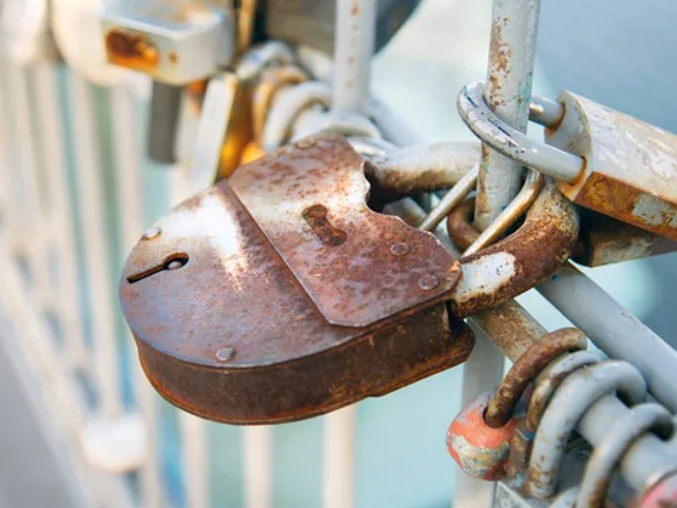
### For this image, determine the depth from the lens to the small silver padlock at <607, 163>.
17.0 in

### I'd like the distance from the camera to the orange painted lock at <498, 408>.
16.8 in

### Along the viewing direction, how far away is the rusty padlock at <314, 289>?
17.6 in

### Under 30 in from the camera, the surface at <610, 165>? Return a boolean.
true

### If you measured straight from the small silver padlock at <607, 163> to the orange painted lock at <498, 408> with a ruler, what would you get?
3.0 in

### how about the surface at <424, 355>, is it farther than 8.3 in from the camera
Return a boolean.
true

